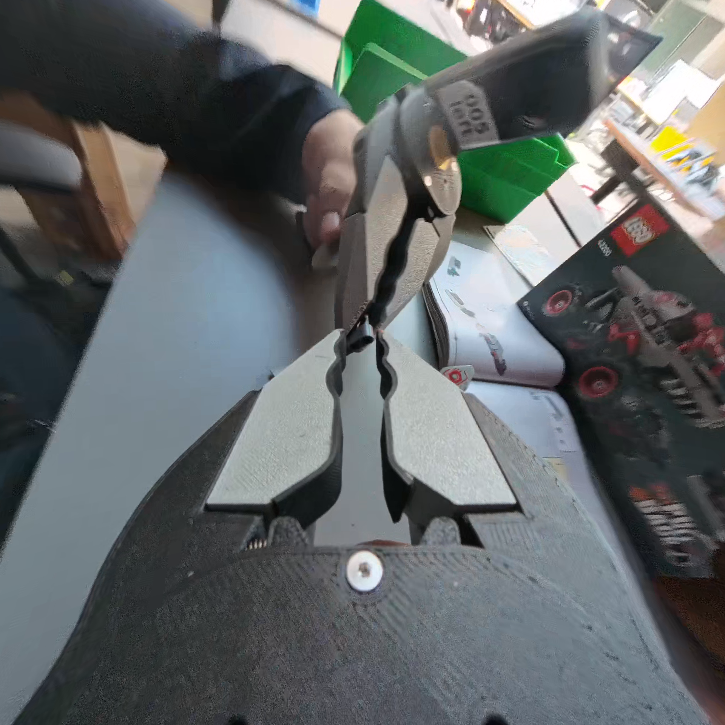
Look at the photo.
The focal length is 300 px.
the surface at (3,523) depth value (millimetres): 187
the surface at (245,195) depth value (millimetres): 279
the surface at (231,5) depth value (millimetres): 467
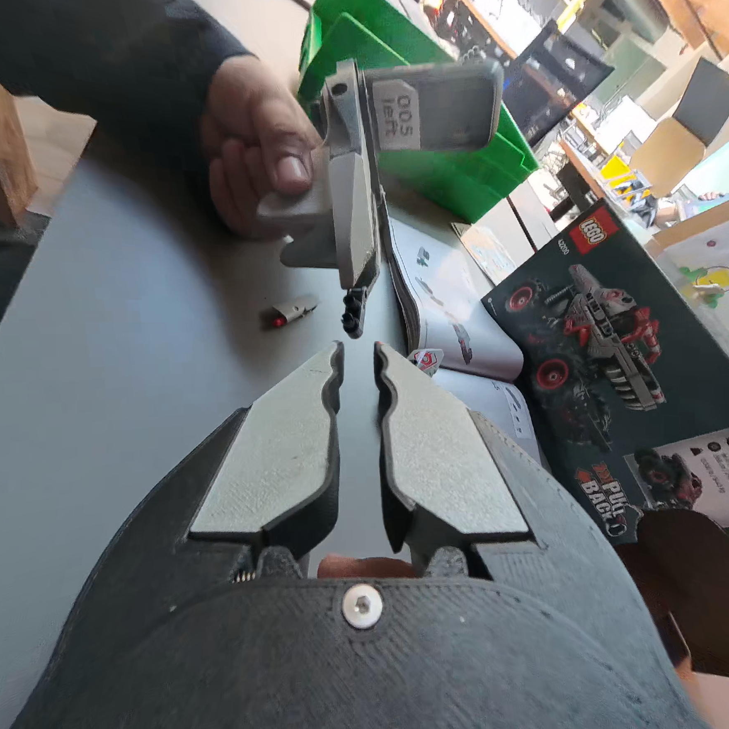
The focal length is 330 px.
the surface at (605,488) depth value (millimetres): 261
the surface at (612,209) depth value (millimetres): 286
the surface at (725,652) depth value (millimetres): 238
